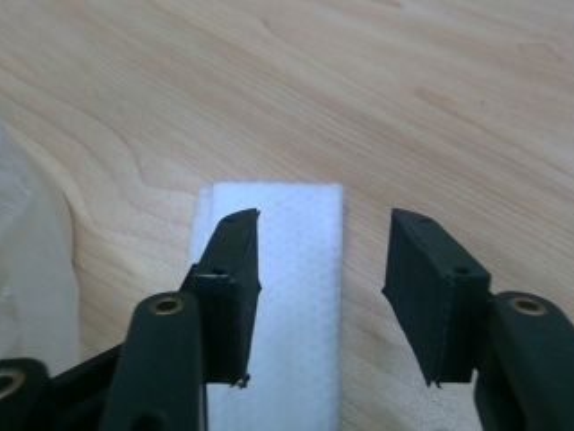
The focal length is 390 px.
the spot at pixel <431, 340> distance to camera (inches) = 3.0
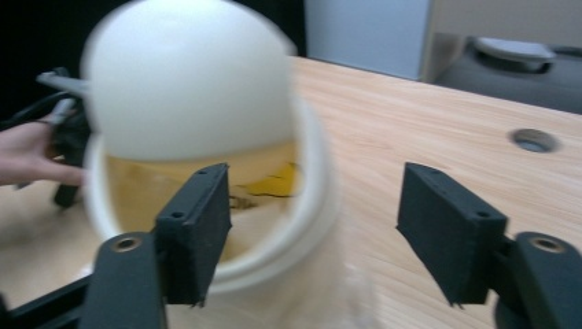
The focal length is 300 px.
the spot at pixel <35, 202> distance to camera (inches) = 15.4
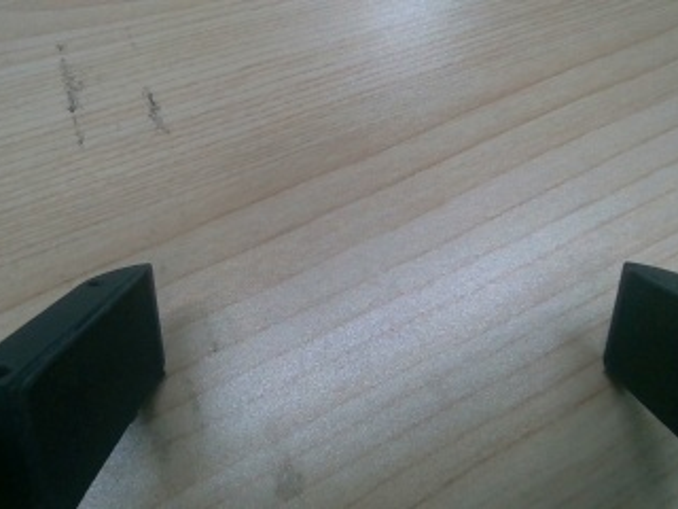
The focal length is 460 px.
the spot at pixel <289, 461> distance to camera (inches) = 4.6
